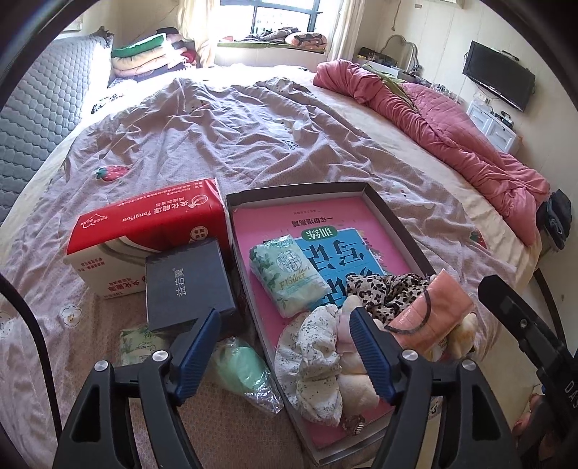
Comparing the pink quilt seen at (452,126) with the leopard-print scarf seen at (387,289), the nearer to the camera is the leopard-print scarf.
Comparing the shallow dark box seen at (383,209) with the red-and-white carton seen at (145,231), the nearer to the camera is the red-and-white carton.
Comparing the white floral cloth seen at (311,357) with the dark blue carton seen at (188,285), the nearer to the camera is the white floral cloth.
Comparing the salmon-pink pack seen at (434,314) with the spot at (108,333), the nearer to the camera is the salmon-pink pack seen at (434,314).
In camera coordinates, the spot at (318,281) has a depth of 212 mm.
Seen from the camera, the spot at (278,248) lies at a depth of 225 mm.
